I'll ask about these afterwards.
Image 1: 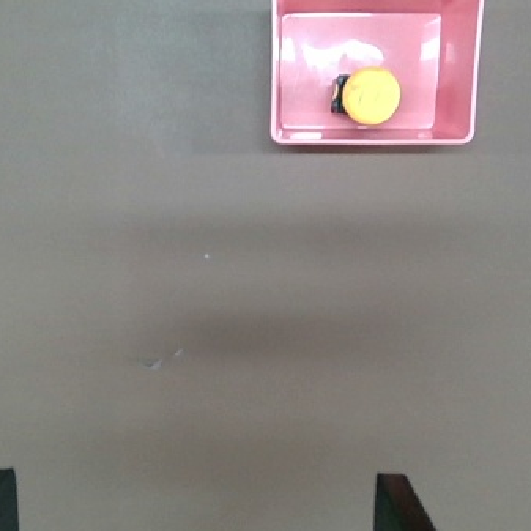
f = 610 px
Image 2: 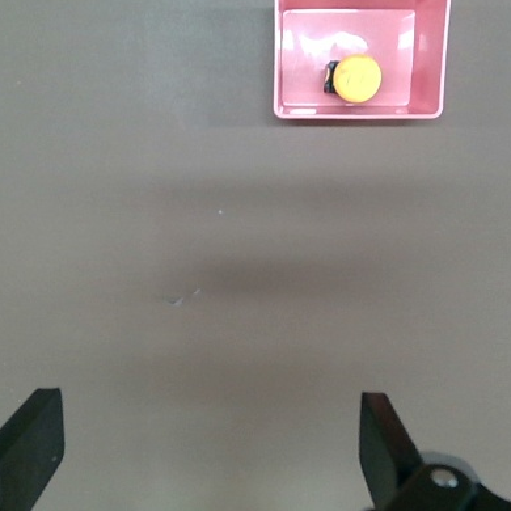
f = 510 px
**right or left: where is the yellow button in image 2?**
Right.

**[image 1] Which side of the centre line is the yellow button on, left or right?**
Right.

